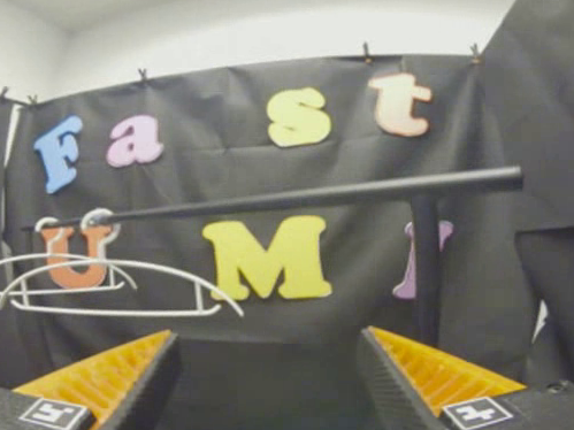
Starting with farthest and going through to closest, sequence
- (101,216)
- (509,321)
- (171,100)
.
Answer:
1. (171,100)
2. (509,321)
3. (101,216)

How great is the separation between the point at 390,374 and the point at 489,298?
0.926 meters

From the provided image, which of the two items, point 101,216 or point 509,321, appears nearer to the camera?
point 101,216

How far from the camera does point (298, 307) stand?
1.029 meters

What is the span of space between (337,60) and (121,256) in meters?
1.019

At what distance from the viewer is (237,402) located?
1.040m

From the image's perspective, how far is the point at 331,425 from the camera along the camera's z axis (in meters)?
1.002

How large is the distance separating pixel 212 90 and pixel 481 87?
35.10 inches

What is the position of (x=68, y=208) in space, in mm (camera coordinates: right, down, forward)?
(-742, -35, 1016)

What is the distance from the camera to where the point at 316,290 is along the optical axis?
1.003 meters

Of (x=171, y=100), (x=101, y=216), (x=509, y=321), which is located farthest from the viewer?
(x=171, y=100)

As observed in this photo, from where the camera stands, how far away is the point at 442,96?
0.950 metres

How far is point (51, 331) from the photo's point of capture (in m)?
0.931

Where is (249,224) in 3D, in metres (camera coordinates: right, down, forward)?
(-0.114, 0.033, 1.048)

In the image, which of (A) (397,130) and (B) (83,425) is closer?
(B) (83,425)

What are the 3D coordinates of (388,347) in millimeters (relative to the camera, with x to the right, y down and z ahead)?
(42, 61, 129)

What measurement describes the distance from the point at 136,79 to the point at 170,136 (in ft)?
1.150

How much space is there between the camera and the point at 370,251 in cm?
98.0

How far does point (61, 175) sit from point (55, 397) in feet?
3.908

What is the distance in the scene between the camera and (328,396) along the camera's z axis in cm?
101.4

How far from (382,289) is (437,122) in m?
0.591

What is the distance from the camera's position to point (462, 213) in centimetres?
90.8

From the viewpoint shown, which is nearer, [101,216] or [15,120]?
[101,216]
